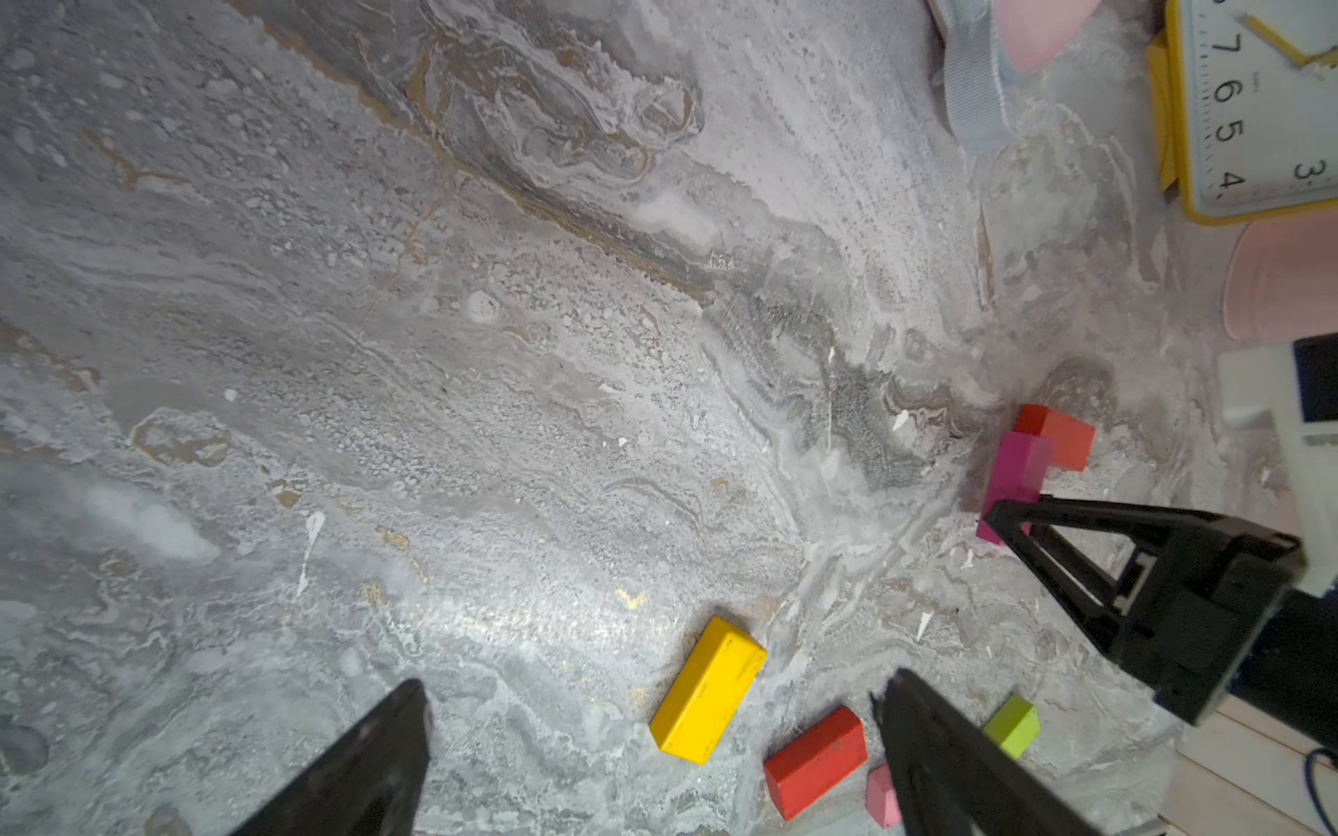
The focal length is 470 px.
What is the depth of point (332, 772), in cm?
6.7
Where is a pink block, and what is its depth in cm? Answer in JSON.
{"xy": [1024, 451], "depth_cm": 26.3}
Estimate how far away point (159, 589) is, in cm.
14.0
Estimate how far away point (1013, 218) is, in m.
0.257
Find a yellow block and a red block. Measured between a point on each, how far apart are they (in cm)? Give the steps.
Yellow block: pixel (718, 674), depth ~ 21.5 cm
Red block: pixel (829, 753), depth ~ 26.0 cm
Difference across the image ~ 9.2 cm
Depth difference = 26.0 - 21.5 = 4.5 cm
Total distance = sqrt(difference across the image**2 + depth difference**2) = sqrt(9.2**2 + 4.5**2) = 10.2 cm
